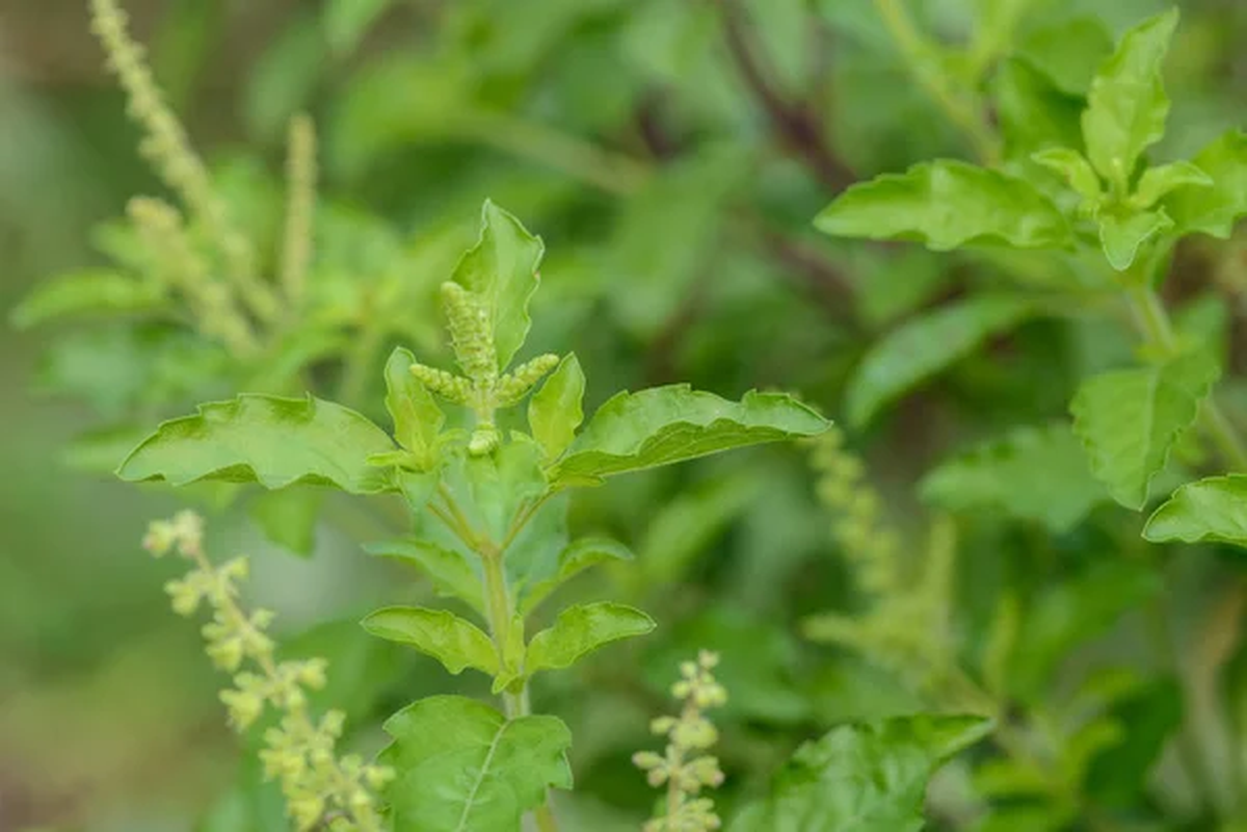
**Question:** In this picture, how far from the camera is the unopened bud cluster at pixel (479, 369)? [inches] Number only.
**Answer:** 10.7

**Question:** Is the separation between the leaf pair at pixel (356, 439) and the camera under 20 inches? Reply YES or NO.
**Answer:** YES

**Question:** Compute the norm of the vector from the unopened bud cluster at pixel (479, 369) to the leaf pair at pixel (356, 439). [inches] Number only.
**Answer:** 0.8

